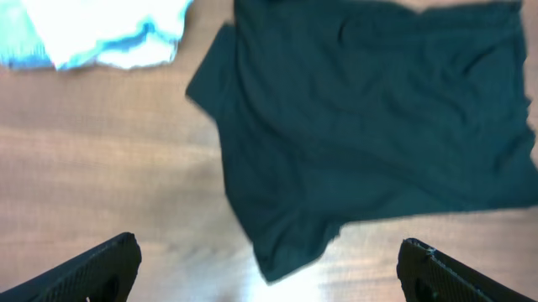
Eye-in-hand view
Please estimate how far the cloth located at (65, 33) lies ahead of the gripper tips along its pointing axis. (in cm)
33.2 centimeters
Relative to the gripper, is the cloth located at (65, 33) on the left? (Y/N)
Y
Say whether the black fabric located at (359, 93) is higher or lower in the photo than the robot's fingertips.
higher
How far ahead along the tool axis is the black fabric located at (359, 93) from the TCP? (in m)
0.400 meters
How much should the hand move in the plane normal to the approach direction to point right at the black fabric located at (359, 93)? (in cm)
right: 15.5 centimeters; down: 4.5 centimeters
